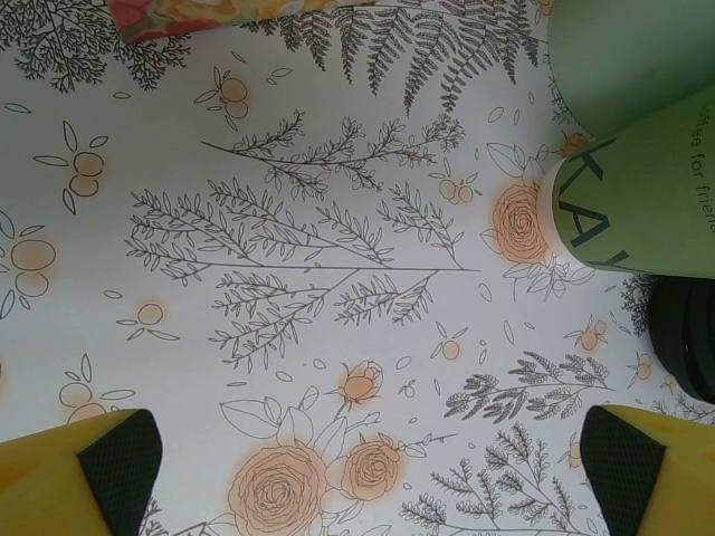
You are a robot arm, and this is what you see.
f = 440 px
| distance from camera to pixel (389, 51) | 0.202 meters. |
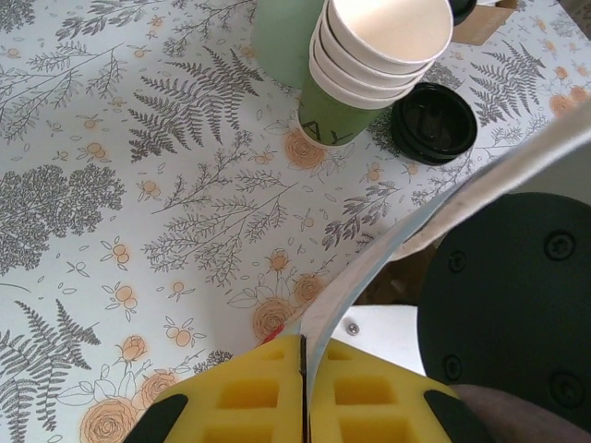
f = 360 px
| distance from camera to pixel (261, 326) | 0.315 meters. |
